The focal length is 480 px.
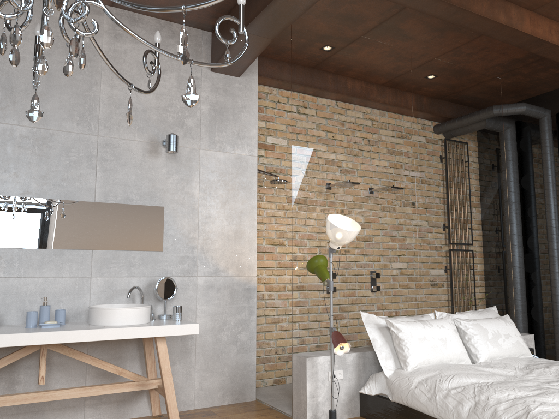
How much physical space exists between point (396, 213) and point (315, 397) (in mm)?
1847

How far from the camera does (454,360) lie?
12.6 feet

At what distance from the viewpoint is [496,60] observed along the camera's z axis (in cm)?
513

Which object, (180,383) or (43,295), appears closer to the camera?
(43,295)

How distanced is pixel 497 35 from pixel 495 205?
76.2 inches

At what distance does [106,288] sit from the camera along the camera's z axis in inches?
150

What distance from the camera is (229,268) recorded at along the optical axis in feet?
14.3

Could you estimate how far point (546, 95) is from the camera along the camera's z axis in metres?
6.04

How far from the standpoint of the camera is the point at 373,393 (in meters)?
3.66

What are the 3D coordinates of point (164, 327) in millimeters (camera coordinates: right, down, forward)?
(-820, 835, 3437)

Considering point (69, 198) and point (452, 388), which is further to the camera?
point (69, 198)

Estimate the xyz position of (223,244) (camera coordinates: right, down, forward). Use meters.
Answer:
(-0.50, 0.31, 4.34)

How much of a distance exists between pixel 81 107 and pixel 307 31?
2027mm

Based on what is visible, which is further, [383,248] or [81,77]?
[383,248]

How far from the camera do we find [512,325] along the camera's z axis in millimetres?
4384

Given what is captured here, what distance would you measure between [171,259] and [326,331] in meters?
1.44

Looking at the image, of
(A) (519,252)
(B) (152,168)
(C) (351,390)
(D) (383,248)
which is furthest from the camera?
(A) (519,252)

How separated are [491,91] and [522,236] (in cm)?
188

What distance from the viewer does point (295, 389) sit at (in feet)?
12.4

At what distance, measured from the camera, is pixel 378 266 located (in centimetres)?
438

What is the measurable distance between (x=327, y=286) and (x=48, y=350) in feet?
6.96

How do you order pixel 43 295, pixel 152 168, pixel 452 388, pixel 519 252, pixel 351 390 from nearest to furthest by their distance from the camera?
pixel 452 388
pixel 43 295
pixel 351 390
pixel 152 168
pixel 519 252

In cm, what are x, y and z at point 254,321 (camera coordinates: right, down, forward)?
(-23, 102, 441)
